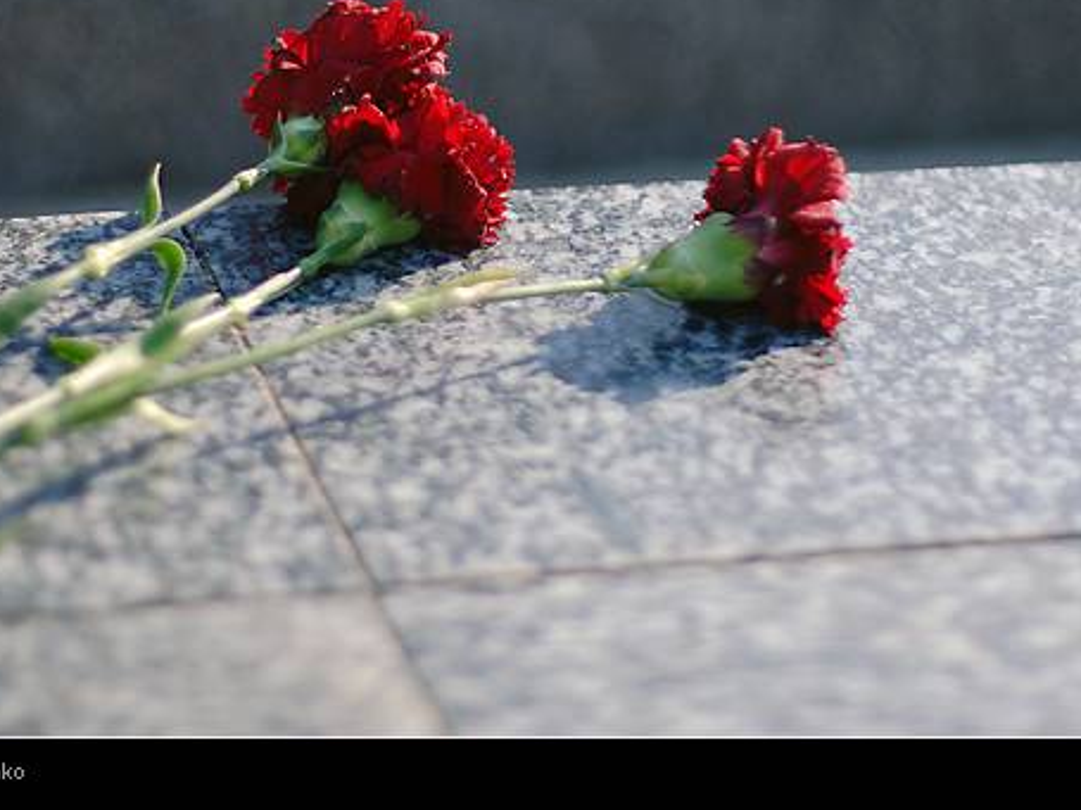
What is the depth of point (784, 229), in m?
1.695
